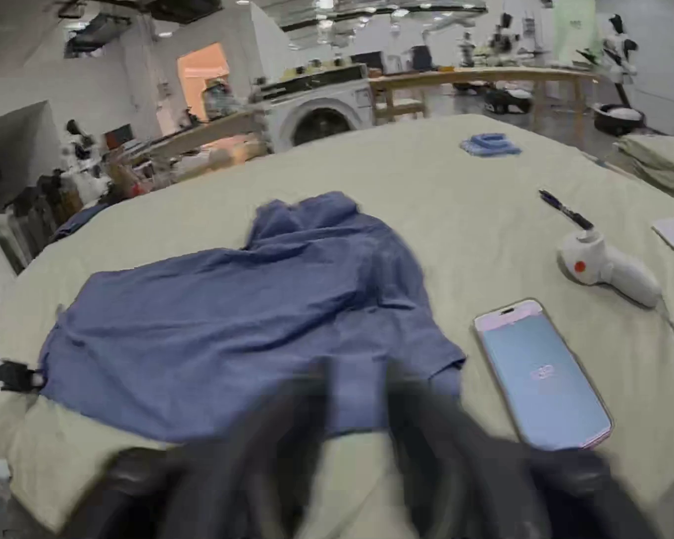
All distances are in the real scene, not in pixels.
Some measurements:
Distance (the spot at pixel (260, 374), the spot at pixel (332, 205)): 28 cm
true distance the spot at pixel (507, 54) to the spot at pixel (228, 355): 471 cm
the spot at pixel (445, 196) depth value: 45 cm
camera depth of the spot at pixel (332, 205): 44 cm
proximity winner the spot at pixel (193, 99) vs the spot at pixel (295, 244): the spot at pixel (295, 244)
